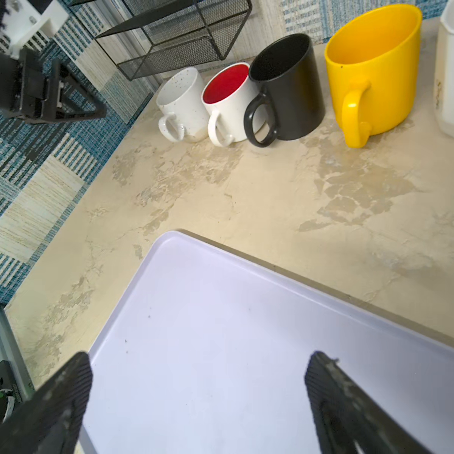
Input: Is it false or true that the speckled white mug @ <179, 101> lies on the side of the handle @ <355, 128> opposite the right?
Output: true
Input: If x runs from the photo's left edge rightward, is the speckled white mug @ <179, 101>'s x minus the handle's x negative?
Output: yes
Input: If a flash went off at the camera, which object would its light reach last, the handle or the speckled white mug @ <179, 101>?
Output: the speckled white mug
